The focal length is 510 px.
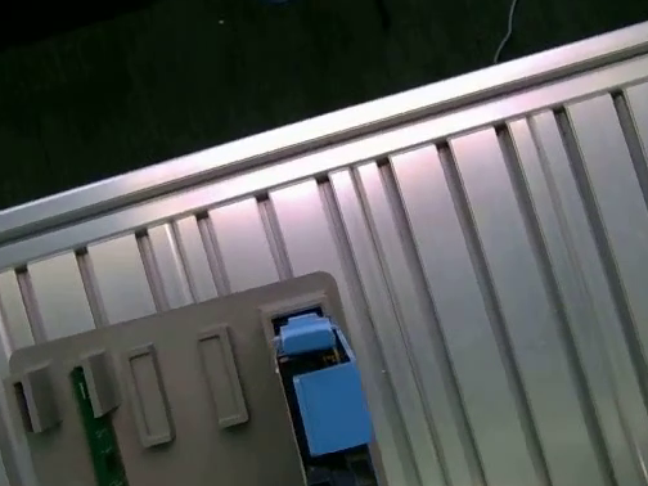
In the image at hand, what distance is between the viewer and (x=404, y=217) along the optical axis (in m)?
0.329

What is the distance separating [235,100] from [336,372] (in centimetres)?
108.0

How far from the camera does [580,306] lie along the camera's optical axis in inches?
12.90

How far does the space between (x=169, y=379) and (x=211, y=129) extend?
926 mm

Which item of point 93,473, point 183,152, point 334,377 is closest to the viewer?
point 334,377

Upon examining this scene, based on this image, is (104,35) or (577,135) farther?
(104,35)

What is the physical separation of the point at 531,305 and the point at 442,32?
104.3 centimetres

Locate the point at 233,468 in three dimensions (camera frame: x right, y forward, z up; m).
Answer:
(-0.055, 0.298, -0.137)

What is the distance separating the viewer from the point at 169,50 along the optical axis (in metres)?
1.157

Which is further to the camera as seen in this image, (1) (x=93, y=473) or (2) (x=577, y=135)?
(2) (x=577, y=135)

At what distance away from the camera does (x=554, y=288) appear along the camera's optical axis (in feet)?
1.078

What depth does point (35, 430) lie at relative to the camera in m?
0.272

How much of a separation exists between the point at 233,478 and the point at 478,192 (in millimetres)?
235

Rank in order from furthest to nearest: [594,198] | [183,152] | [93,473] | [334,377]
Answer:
[183,152] → [594,198] → [93,473] → [334,377]

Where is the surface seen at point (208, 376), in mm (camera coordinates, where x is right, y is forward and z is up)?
(-68, 296, -79)

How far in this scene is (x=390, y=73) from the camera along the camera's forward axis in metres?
1.194

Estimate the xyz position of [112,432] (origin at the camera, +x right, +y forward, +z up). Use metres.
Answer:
(-0.128, 0.294, -0.114)

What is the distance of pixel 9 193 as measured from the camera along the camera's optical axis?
1.109 m

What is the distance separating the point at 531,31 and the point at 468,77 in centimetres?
105.5

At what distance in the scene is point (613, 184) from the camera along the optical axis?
33.6cm

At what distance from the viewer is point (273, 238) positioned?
12.81 inches

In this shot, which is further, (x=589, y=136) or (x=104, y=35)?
(x=104, y=35)

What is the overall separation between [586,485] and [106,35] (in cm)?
123.1
